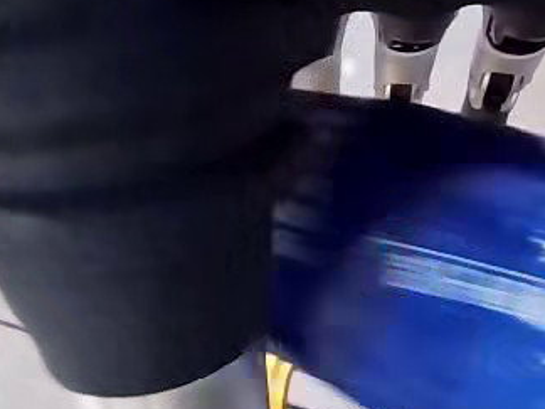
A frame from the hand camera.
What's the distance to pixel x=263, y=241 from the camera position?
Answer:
6.5 cm.
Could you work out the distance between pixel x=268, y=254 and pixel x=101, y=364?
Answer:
2.5 cm.
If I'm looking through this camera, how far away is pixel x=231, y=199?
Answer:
5.8 cm.
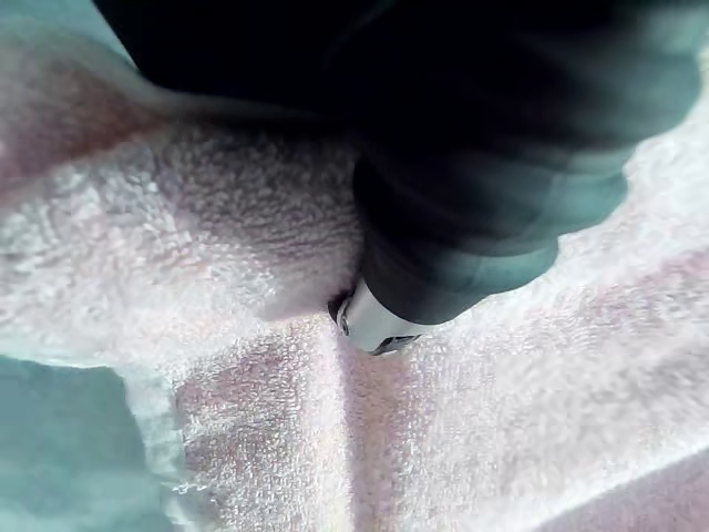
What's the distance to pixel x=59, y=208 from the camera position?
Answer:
9.5 cm.
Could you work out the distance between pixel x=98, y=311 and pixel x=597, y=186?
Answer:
13.7 cm.
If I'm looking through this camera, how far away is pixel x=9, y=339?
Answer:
10.0 cm.
